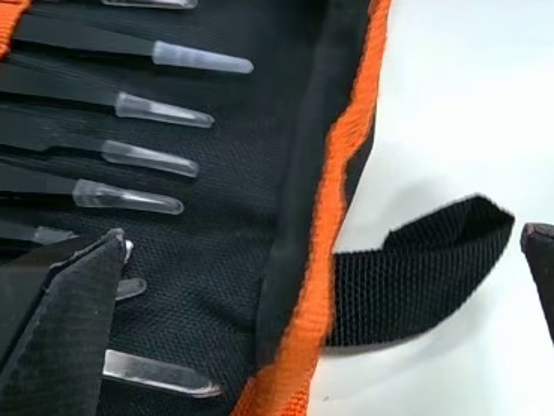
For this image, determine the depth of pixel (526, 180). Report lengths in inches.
5.8 in.
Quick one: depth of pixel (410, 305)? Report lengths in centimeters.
13.0 cm.
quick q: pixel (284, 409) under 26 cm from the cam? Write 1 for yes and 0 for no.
1
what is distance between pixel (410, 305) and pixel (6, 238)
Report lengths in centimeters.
8.8 cm.
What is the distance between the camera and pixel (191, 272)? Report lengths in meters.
0.122 m.
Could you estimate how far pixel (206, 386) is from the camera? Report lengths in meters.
0.110 m.
